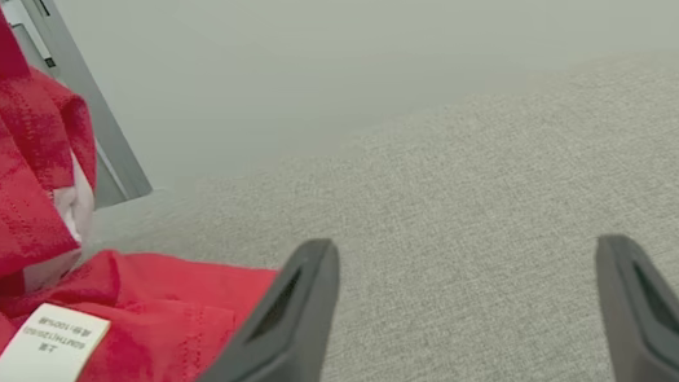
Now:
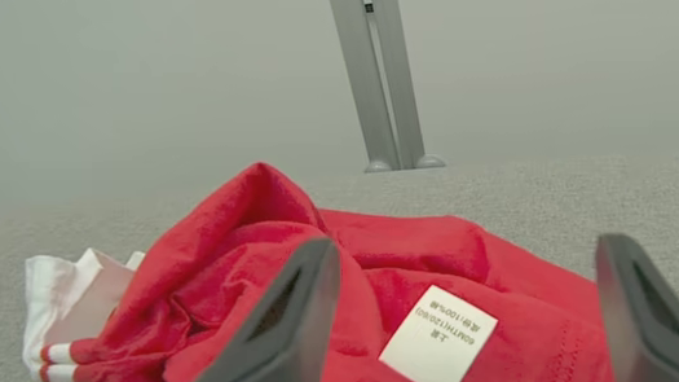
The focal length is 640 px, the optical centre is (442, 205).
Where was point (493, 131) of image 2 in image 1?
[215, 150]
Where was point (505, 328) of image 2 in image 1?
[124, 328]
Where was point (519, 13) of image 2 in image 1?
[206, 31]
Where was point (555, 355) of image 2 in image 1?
[181, 337]
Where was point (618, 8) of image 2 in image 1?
[301, 10]
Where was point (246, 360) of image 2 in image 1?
on the gripper
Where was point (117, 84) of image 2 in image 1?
out of view
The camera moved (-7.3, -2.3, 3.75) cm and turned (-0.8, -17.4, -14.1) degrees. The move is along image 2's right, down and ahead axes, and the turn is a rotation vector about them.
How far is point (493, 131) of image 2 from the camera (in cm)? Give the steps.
Match in image 1: (215, 150)
Lens distortion: small
Corrected for the turn = (215, 150) rotated by (0.8, 17.4, 14.1) degrees = (436, 116)
Disparity in x = 436 - 493 = -57 px
Pixels from centre = 436 - 442 = -6 px
Depth = (focal length * move right - pixels from centre * move ahead) / disparity = (640 * (-7.3) - (-6) * 3.75) / (-57) = (-4672 - (-22.5)) / (-57) = -4649.5 / (-57) = 81.6 cm
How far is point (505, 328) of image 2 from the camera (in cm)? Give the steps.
Match in image 1: (124, 328)
Lens distortion: small
Corrected for the turn = (124, 328) rotated by (0.8, 17.4, 14.1) degrees = (322, 257)
Disparity in x = 322 - 505 = -183 px
Pixels from centre = 322 - 442 = -120 px
Depth = (focal length * move right - pixels from centre * move ahead) / disparity = (640 * (-7.3) - (-120) * 3.75) / (-183) = (-4672 - (-450)) / (-183) = -4222 / (-183) = 23.1 cm
